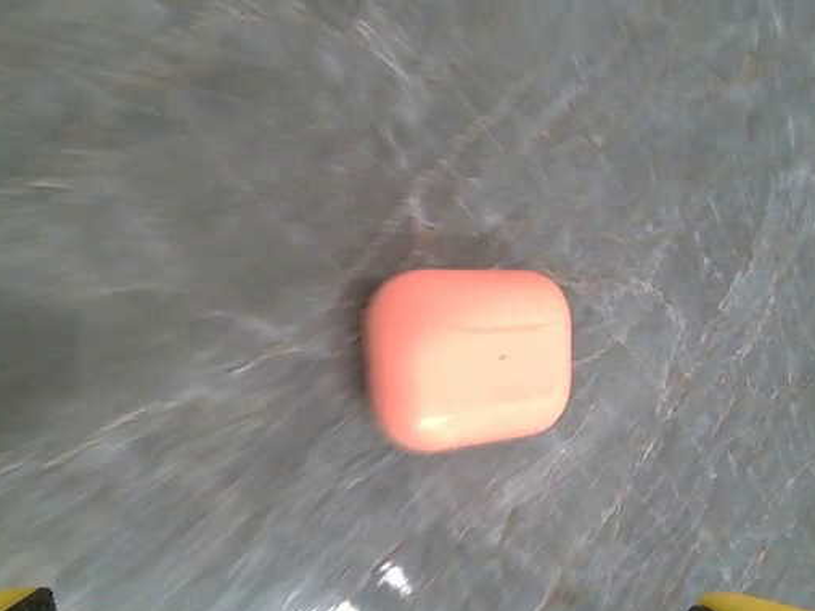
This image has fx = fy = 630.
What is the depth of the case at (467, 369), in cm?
15.4
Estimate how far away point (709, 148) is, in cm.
22.8
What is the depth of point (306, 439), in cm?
15.4
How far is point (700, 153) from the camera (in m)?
0.226
